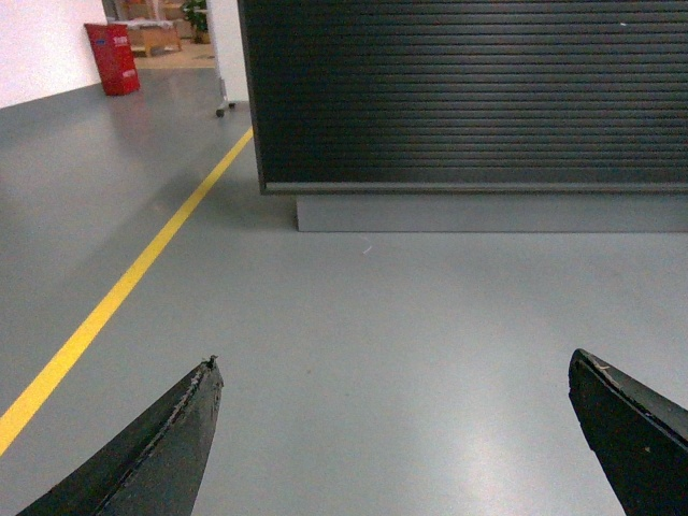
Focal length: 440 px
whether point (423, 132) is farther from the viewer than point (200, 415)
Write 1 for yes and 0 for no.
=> 1
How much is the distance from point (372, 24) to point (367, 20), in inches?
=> 0.6 inches
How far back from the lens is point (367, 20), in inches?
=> 40.3 inches
